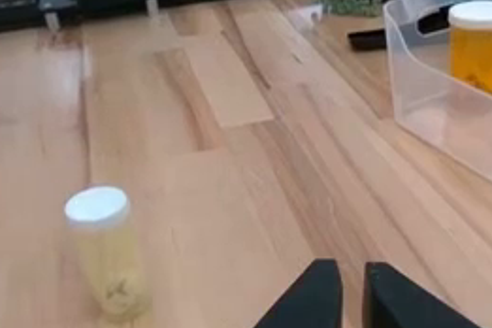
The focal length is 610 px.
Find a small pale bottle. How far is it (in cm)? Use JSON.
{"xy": [97, 206], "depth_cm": 27.2}
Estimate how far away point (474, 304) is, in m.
0.295
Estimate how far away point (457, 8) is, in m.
0.436
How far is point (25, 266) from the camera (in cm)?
33.5
